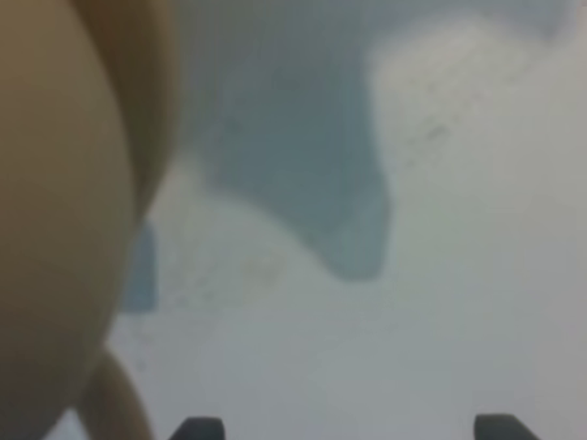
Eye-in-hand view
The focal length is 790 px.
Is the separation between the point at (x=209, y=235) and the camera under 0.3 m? yes
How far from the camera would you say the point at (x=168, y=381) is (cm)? 16.5 cm
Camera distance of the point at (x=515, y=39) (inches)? 4.9 in
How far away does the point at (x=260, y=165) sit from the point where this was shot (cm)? 13.5 cm
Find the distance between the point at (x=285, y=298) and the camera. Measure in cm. 15.4 cm
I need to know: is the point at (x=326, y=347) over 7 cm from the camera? yes
